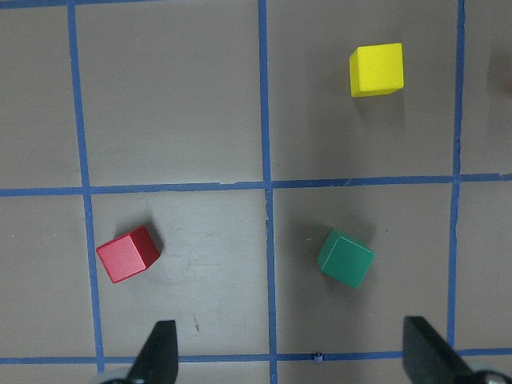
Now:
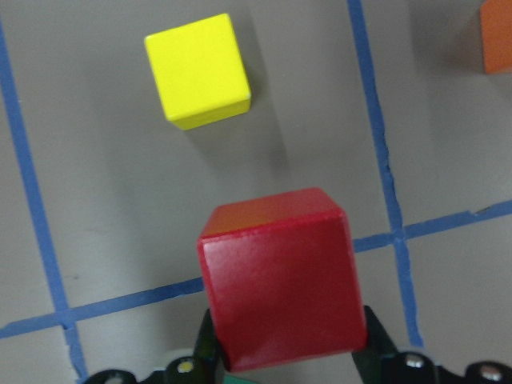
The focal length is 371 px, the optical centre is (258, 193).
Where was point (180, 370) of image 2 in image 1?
on the gripper
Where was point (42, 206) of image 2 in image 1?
[268, 123]
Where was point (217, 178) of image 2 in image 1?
[364, 126]
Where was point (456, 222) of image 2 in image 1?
[490, 177]
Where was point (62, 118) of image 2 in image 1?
[289, 78]
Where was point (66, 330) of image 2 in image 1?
[266, 191]
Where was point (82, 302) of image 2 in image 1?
[277, 179]
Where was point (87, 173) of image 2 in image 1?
[296, 110]
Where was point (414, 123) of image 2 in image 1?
[479, 118]
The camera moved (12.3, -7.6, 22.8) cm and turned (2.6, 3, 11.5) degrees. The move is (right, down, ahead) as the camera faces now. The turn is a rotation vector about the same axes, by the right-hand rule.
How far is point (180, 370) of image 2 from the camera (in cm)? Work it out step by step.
In image 1: it moves with the camera, so can't triangulate
Depth: about 10.8 cm
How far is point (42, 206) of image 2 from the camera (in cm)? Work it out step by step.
In image 1: (268, 123)
Lens distortion: small
Without the rotation = (268, 123) rotated by (-2.6, -3, -11.5) degrees = (236, 141)
Disparity in x = 236 - 42 = 194 px
Pixels from centre = 236 - 258 = -22 px
Depth = (focal length * move right - pixels from centre * move ahead) / disparity = (371 * 12.3 - (-22) * 22.8) / 194 = (4563.3 - (-501.6)) / 194 = 5064.9 / 194 = 26.1 cm
